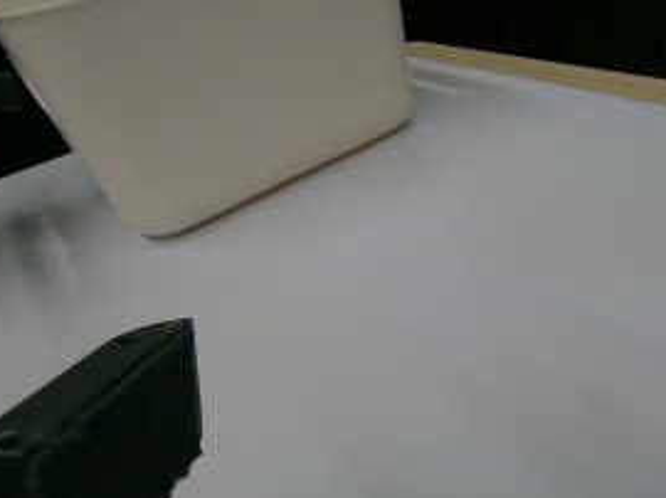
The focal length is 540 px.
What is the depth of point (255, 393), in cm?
24.3
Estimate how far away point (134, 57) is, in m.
0.296
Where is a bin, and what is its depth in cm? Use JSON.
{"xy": [205, 94], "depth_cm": 32.7}
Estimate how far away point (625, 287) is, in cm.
24.9
